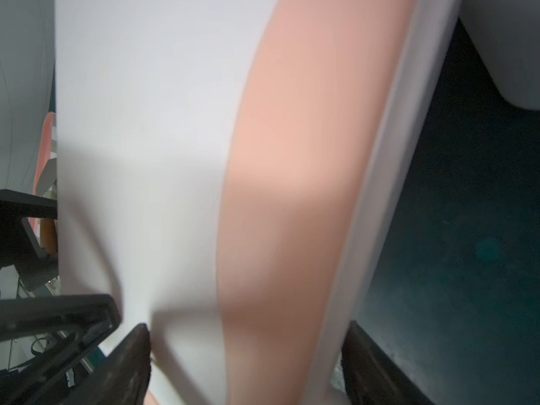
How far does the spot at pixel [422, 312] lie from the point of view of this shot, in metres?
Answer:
About 0.194 m
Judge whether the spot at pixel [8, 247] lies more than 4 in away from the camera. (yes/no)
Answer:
Yes
